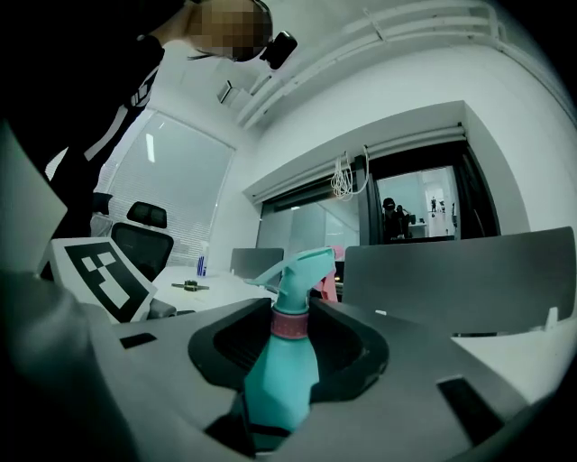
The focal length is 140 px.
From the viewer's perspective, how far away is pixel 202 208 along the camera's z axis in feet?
4.421

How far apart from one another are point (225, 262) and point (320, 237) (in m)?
1.099

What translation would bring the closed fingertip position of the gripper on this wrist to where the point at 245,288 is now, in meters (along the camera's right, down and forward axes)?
(-0.247, 0.264, 0.625)

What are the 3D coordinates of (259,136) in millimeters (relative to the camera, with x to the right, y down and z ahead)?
(-475, -1469, 1825)

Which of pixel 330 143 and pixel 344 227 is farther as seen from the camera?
pixel 344 227

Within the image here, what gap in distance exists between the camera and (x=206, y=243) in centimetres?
86.5

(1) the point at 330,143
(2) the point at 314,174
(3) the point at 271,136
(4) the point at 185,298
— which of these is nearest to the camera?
(4) the point at 185,298

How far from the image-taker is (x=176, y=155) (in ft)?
3.712

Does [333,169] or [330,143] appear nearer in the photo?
[330,143]

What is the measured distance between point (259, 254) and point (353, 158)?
0.969 metres

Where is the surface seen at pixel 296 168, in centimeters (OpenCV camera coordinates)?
(5.2, -55.9, 112.6)

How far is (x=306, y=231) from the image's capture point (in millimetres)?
1475

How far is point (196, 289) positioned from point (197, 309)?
0.229 metres

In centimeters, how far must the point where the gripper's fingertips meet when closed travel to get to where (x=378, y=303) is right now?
37.3

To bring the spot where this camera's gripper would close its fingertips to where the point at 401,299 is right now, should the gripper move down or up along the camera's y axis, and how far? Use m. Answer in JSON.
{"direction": "down", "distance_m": 0.125}

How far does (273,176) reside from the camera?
1.283 m

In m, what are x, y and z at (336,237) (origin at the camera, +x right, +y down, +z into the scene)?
(0.423, 0.047, 1.211)

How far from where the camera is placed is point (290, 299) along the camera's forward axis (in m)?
0.095

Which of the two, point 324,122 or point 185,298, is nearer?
point 185,298

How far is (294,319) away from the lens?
0.295 ft

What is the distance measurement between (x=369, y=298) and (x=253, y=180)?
1.507 m

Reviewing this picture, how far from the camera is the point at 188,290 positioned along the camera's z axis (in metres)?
0.478

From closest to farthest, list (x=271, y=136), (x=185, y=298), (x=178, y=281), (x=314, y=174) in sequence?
(x=185, y=298), (x=178, y=281), (x=314, y=174), (x=271, y=136)

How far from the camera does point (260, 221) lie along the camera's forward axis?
1.827 m

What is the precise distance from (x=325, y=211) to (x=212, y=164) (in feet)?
4.677

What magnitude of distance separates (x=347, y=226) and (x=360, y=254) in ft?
2.548

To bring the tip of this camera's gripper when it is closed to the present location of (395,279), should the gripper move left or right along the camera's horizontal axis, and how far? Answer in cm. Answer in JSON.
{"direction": "right", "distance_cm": 29.5}
